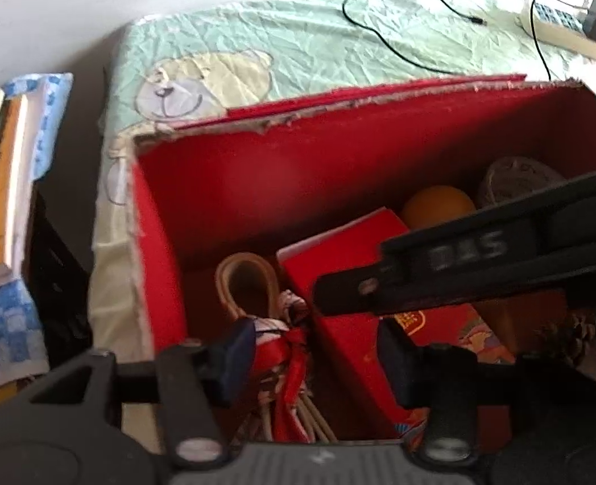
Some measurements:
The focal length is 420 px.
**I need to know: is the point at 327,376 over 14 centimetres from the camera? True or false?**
True

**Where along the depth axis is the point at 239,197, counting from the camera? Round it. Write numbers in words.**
Twenty-four centimetres

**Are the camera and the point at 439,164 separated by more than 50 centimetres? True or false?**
False

